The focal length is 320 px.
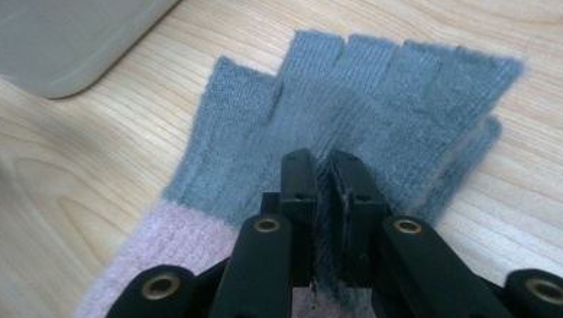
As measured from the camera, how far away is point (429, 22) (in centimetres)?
17.6

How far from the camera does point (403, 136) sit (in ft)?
0.326

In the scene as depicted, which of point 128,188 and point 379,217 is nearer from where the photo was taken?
point 379,217

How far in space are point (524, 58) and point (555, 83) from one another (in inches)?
0.74

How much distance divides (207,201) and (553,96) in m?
0.168

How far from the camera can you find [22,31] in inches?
5.66

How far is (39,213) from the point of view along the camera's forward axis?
15.6 centimetres

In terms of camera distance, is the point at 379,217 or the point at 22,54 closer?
the point at 379,217

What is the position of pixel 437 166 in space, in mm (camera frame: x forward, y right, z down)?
(97, 49, 3)

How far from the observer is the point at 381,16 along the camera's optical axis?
18.1 centimetres

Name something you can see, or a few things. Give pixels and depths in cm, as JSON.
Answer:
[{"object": "top glove", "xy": [385, 83], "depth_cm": 11.3}, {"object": "grey plastic bin", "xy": [68, 33], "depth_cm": 15.8}]

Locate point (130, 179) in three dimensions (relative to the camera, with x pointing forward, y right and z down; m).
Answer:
(0.157, -0.075, 0.011)

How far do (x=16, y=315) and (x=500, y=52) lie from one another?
26.2cm

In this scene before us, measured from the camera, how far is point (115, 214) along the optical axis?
0.151 meters

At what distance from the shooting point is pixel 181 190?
0.108 meters

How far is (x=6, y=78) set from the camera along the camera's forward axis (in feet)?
0.534

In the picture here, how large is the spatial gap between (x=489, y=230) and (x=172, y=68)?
18.0 centimetres
